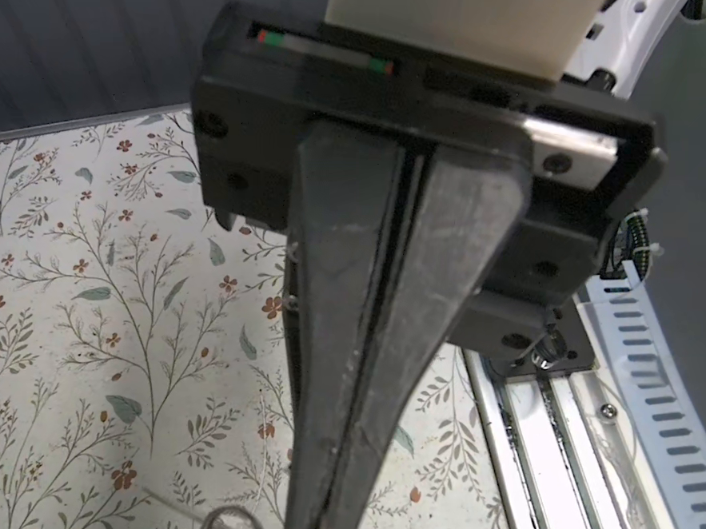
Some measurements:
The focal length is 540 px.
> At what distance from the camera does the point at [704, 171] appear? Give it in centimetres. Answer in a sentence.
The camera sees the point at [704, 171] at a depth of 49cm.
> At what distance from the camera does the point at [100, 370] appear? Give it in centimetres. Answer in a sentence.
The camera sees the point at [100, 370] at a depth of 40cm.
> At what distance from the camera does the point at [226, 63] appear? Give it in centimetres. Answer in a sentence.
The camera sees the point at [226, 63] at a depth of 12cm.
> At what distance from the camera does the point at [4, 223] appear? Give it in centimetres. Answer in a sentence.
The camera sees the point at [4, 223] at a depth of 49cm.
